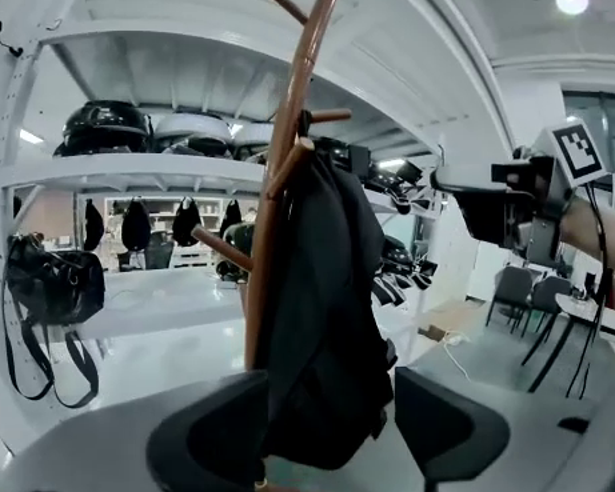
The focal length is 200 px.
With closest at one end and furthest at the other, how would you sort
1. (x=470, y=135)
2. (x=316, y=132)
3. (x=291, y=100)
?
(x=291, y=100), (x=316, y=132), (x=470, y=135)

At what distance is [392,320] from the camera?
4.433 feet

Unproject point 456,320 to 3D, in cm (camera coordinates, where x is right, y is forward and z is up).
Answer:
(195.6, 211.0, -95.7)

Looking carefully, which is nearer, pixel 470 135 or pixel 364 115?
pixel 364 115

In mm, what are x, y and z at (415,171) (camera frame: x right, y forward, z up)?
(533, 912, 390)

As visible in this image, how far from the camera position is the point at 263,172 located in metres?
0.61

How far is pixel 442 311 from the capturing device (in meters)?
2.49

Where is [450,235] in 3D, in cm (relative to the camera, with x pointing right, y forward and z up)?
(261.8, 320.3, 25.4)

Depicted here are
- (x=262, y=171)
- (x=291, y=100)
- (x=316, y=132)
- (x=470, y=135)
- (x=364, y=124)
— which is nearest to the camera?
(x=291, y=100)

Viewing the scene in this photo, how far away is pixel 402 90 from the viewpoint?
1860 millimetres

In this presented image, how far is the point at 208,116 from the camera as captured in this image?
0.62m

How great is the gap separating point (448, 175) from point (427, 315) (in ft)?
9.47

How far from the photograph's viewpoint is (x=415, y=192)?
3.351 ft

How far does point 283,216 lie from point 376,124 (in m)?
1.02

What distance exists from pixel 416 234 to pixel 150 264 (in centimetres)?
526.9

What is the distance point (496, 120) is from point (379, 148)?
1936 mm

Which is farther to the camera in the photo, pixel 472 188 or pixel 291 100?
pixel 291 100

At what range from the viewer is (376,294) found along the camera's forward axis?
870 millimetres

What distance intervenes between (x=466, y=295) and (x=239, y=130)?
412.7cm

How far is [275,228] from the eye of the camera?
0.27 m

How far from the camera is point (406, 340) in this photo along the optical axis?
4.370ft

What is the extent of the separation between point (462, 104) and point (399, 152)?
1.44 meters
